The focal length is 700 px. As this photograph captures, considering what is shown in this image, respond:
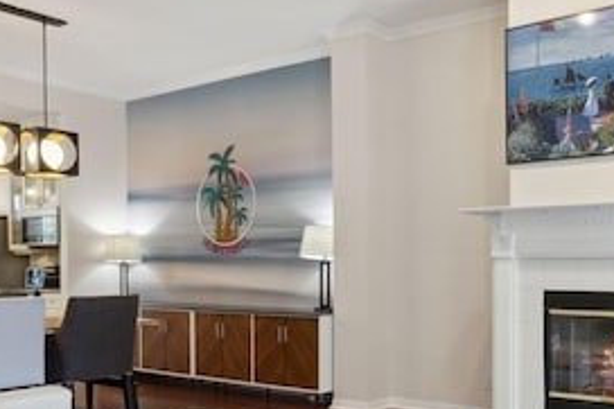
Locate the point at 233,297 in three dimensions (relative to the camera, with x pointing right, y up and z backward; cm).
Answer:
(-69, -90, -665)

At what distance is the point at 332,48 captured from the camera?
226 inches

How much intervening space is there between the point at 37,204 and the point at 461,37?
6039 millimetres

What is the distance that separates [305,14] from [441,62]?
1079 mm

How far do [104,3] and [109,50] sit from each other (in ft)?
3.68

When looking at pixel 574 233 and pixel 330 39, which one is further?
pixel 330 39

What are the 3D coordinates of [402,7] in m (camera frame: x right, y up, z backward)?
(0.71, 1.41, -5.19)

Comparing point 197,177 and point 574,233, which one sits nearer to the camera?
point 574,233

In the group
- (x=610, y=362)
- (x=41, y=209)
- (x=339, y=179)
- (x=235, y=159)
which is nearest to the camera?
(x=610, y=362)

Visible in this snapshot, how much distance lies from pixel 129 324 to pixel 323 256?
163cm

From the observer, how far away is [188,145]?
7129mm

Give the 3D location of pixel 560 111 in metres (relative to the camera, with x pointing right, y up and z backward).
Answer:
(1.50, 0.54, -4.10)

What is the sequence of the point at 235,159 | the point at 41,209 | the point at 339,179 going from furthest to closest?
1. the point at 41,209
2. the point at 235,159
3. the point at 339,179

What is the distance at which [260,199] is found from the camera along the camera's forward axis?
649 centimetres

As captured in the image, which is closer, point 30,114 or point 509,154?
point 509,154

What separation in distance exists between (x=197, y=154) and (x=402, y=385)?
3.11 meters

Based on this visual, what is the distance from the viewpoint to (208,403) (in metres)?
5.66

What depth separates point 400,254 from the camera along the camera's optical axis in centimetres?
549

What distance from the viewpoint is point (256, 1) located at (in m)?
5.14

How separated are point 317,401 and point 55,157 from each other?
8.84ft

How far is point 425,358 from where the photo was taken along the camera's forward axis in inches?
209

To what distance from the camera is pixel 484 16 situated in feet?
16.9

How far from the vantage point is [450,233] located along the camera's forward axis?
17.2 feet
